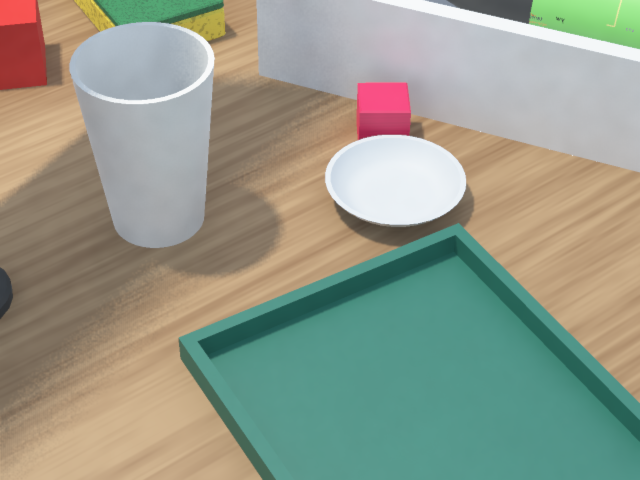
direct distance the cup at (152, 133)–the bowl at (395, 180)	6.5in
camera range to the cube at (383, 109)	28.6in
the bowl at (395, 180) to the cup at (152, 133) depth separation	4.0in
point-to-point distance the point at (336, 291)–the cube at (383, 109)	5.4in
